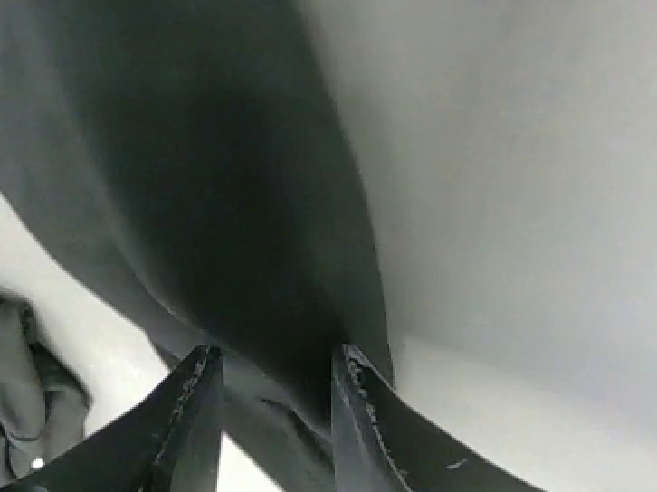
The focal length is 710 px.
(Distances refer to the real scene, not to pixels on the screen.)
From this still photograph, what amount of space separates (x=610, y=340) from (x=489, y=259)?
0.028 m

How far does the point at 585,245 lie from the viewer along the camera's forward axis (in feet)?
0.404

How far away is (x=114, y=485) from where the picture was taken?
7.5 cm

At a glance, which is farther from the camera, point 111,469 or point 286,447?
point 286,447

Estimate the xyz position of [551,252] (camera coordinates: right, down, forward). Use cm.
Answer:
(3.9, 0.1, 12.8)

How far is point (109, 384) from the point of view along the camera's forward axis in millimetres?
271

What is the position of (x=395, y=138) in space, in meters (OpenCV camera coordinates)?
(0.011, -0.018, 0.123)

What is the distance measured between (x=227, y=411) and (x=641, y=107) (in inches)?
4.99

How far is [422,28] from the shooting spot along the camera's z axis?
0.106 m

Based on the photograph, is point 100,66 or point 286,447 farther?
point 286,447

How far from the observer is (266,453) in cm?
19.5

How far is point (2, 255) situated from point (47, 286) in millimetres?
18

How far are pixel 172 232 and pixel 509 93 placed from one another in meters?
0.070

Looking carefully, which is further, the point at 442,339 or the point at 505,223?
the point at 442,339

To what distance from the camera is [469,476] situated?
0.081m

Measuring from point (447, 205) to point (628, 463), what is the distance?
8.1 centimetres

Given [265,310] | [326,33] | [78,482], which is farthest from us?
[265,310]

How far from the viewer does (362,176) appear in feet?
0.436

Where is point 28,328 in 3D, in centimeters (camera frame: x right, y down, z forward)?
(-11.0, 3.0, 24.9)

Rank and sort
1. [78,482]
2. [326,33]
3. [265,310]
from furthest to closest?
[265,310], [326,33], [78,482]

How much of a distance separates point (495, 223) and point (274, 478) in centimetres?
11.5

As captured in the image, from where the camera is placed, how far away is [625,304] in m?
0.130

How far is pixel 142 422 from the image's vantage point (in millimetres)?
98
